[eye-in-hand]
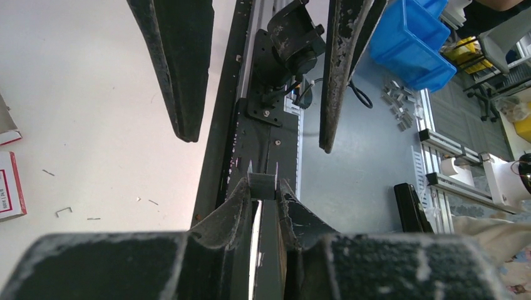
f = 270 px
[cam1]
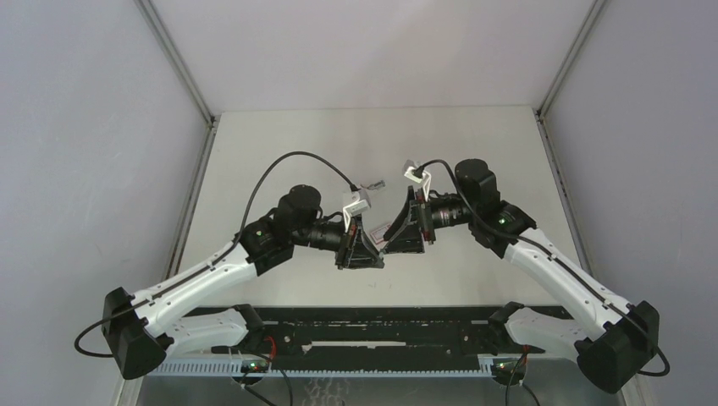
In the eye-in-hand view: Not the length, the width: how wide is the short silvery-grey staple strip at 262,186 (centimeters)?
about 1.3 cm

